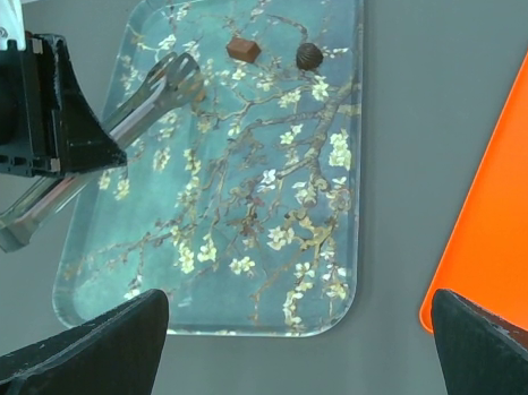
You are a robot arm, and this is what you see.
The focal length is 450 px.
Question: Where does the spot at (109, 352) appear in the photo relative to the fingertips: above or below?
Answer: In the photo, the spot at (109, 352) is below the fingertips.

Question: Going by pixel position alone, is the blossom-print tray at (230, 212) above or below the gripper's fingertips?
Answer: In the frame, the blossom-print tray at (230, 212) is above the gripper's fingertips.

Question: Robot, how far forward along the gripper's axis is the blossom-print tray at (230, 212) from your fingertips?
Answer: Around 224 millimetres to go.

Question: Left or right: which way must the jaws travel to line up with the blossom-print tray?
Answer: left

